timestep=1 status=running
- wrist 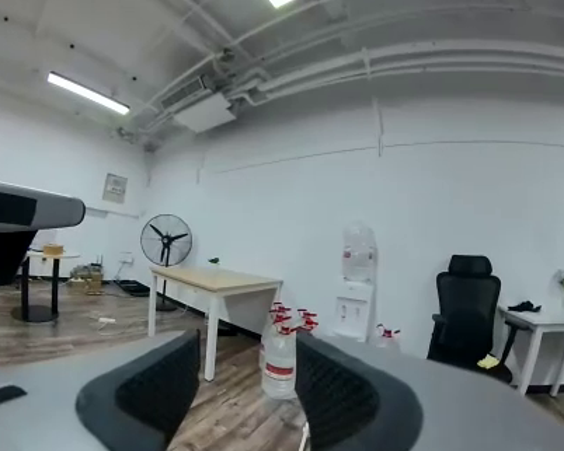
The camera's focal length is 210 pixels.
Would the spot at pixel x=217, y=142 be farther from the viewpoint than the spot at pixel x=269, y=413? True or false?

True

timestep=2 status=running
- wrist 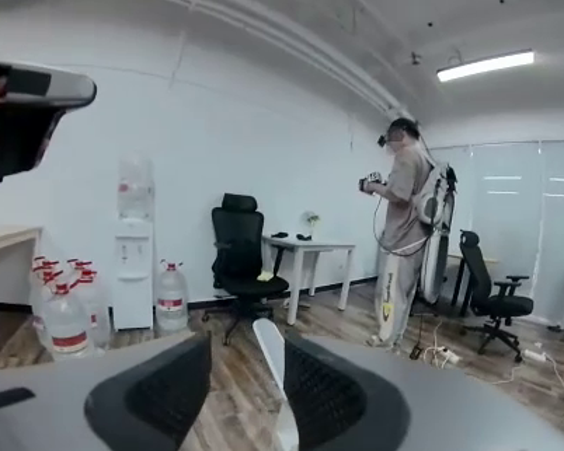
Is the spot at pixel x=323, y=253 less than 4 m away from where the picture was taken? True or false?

True

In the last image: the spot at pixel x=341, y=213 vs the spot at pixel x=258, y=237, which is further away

spot at pixel x=341, y=213

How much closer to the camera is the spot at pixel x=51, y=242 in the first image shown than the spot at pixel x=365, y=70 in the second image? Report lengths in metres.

1.29

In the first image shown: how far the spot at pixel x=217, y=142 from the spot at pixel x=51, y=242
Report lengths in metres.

2.60

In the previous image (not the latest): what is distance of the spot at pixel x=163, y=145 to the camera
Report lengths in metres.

3.86

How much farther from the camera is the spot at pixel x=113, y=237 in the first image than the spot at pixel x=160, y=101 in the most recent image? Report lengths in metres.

1.84

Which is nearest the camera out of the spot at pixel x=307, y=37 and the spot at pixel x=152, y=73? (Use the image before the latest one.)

spot at pixel x=307, y=37

